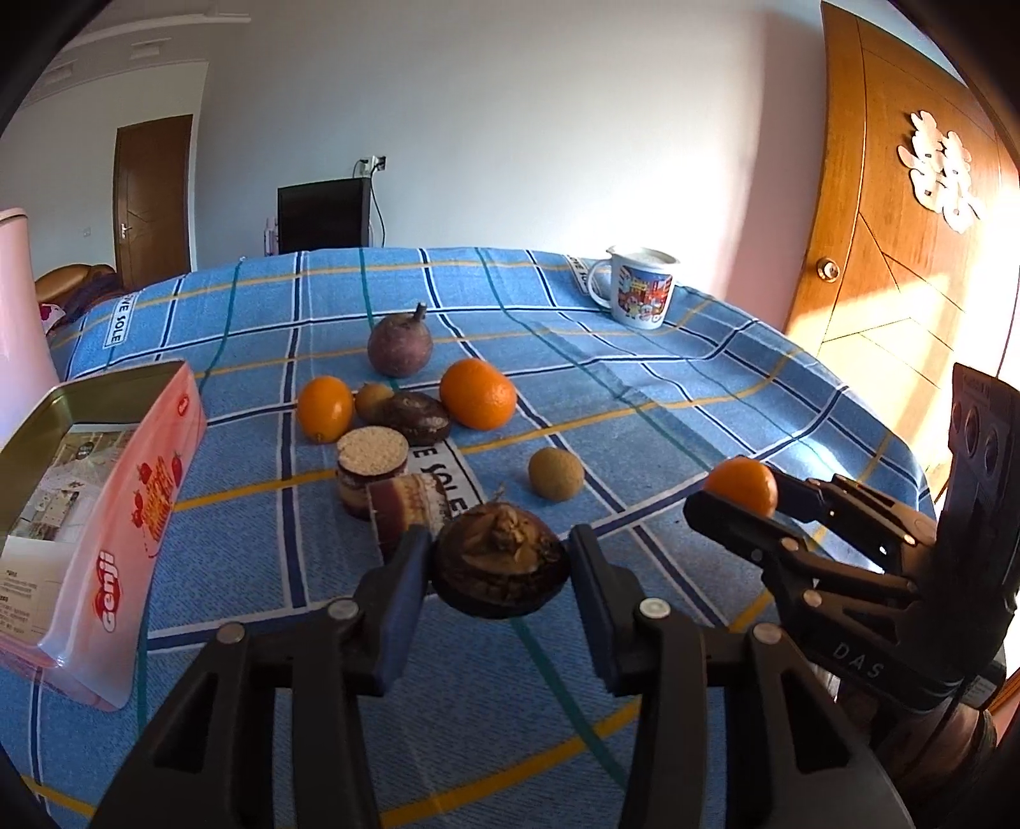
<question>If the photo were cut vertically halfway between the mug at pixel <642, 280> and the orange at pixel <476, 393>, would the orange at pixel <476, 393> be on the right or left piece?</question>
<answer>left</answer>
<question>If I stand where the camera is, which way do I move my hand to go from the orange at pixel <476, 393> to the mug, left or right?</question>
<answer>right</answer>
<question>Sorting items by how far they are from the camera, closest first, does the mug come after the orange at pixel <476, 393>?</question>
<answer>yes</answer>
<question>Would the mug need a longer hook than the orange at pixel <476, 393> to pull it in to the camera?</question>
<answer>yes</answer>
